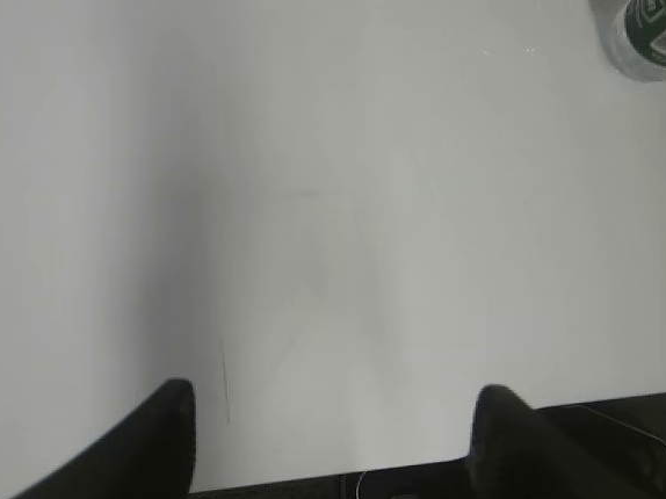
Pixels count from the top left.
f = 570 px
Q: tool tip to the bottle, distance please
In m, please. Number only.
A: 0.319
